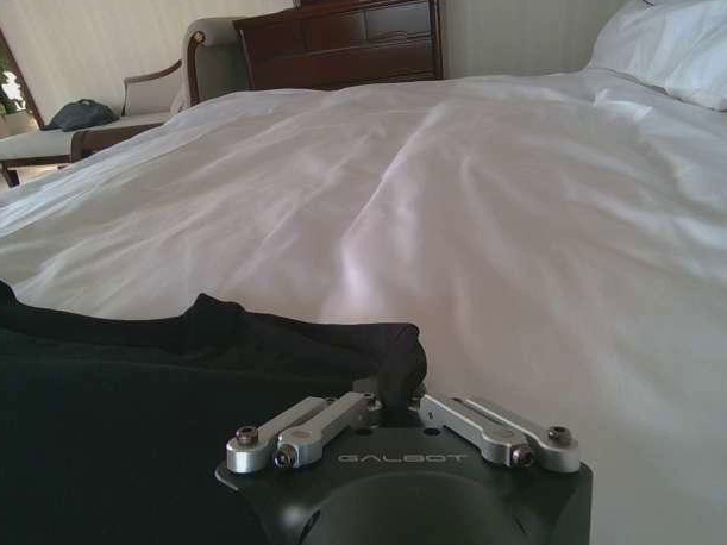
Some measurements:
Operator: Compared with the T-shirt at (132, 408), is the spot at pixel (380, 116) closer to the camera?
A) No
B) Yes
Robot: A
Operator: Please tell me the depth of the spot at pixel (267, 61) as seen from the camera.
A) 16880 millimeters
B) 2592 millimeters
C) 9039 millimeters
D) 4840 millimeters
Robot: B
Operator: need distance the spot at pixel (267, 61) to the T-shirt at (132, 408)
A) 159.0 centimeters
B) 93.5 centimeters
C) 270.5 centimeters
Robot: C
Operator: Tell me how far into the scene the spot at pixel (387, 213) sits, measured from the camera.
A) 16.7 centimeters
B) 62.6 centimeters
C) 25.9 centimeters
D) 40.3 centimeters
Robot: D
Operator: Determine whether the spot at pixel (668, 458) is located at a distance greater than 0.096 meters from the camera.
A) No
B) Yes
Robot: B
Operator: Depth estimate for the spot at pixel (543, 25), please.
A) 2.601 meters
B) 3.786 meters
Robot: A
